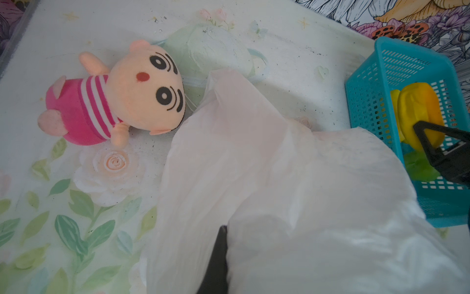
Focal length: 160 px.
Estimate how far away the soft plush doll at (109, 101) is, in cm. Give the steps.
Actual span: about 11.5 cm
Edges: (101, 61), (119, 147)
Span in the image = sqrt((119 - 101)^2 + (147 - 61)^2) = 88 px
Distance from the camera = focal length * actual span / span in the image = 160 * 11.5 / 88 = 20.9 cm
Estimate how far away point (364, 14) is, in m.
0.473
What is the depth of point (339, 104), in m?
0.428
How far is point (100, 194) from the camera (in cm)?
25.0
